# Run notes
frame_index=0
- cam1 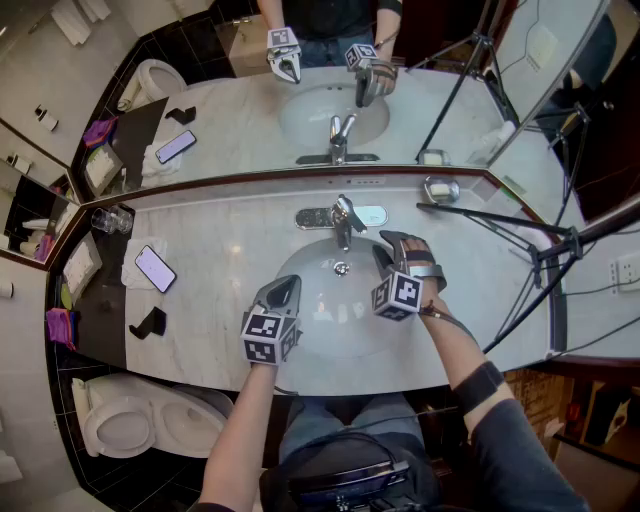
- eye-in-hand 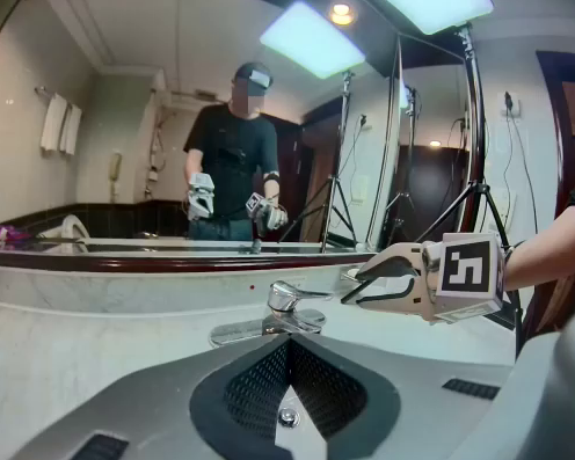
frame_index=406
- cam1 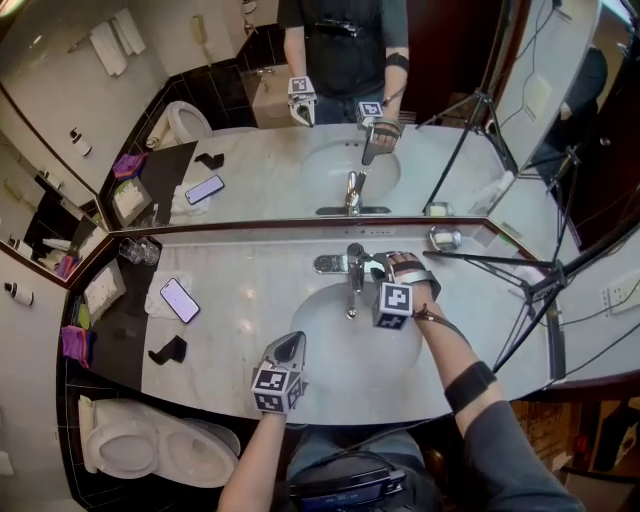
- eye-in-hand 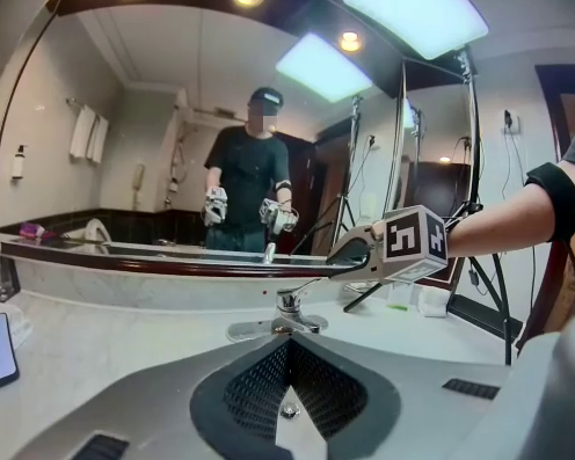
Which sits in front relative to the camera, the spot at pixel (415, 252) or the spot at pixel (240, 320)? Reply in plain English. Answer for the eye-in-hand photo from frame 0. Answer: Closer: the spot at pixel (415, 252)
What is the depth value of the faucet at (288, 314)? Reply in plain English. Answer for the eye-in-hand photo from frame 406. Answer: 35.8 cm from the camera.
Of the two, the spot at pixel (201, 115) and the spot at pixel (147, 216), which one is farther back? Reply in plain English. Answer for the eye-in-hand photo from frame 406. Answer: It would be the spot at pixel (201, 115).
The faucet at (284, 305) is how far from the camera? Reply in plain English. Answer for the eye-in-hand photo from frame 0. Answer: 30.6 cm or so.
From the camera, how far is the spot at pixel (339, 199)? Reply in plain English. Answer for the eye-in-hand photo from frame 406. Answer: Somewhere near 87.4 cm.
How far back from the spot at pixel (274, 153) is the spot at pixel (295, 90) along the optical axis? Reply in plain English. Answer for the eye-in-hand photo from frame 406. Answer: The spot at pixel (295, 90) is 41.4 cm farther back.
